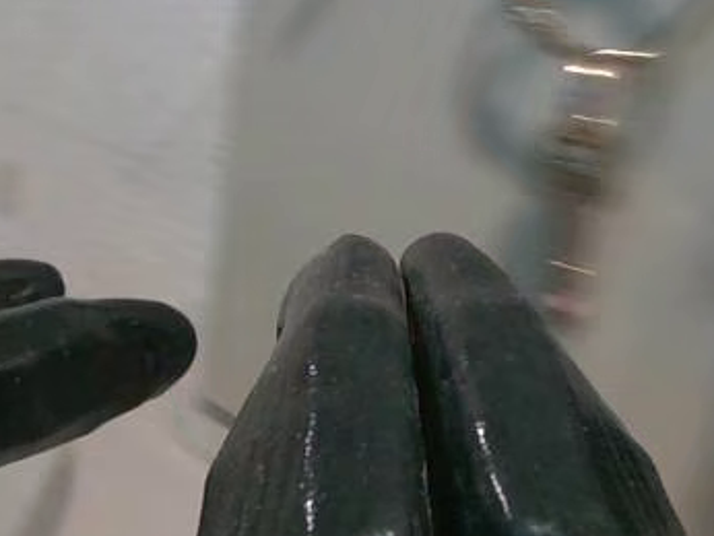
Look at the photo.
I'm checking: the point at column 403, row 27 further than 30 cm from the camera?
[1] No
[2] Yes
1
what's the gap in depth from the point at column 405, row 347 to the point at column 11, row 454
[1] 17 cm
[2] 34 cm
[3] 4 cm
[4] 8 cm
4
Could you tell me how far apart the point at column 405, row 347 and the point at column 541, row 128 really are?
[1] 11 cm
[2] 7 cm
1
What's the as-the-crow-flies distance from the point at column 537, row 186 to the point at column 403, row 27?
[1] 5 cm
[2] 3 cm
1
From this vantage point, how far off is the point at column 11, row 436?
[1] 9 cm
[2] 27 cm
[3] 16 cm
3
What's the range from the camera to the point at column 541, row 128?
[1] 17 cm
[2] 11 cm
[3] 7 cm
1
